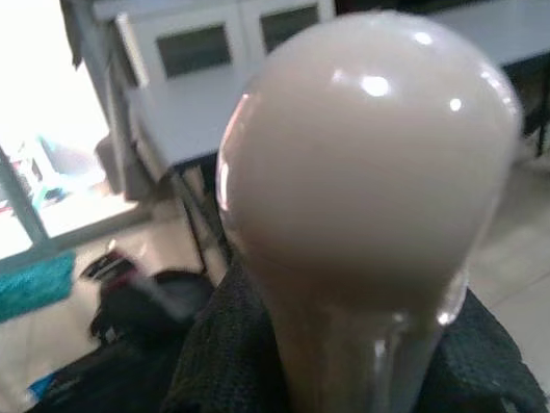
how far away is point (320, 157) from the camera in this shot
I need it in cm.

Estimated at 5.5cm.

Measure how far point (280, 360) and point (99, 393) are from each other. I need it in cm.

Close to 91.9cm.

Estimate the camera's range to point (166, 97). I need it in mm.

Maybe 887mm.

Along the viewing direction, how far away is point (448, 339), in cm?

I'd estimate 6.0cm.

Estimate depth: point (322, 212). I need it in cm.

Point (322, 212) sits about 5.5cm away.

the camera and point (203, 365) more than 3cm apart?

yes

